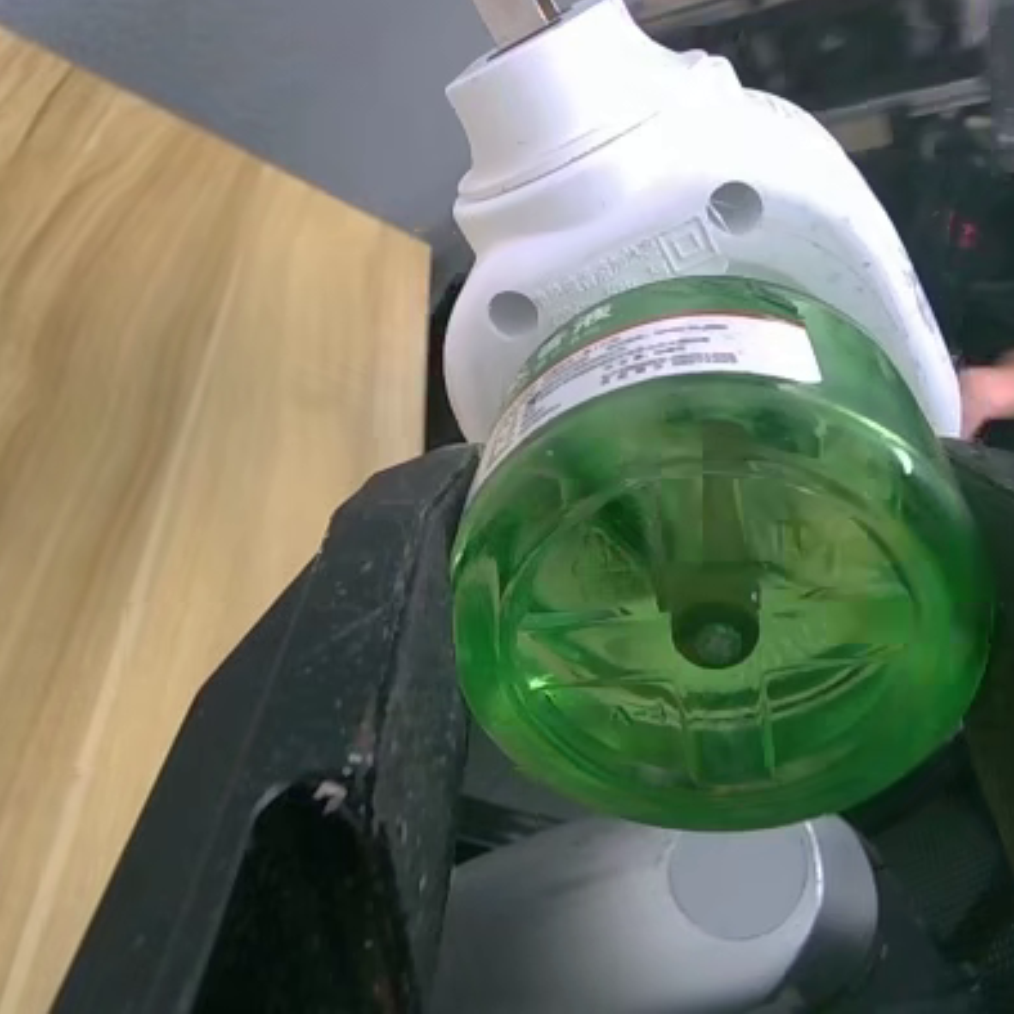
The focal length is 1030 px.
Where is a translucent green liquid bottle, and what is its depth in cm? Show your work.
Pixel: (727, 603)
Opposite edges: (454, 553), (976, 553)
Apparent size = 976 - 454 = 522 px
Actual size ≈ 4.0 cm
Distance from the camera = focal length * actual size / apparent size = 1030 * 4.0 / 522 = 7.9 cm
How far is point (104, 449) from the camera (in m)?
0.36
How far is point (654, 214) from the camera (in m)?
0.11
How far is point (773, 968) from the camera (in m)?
0.36
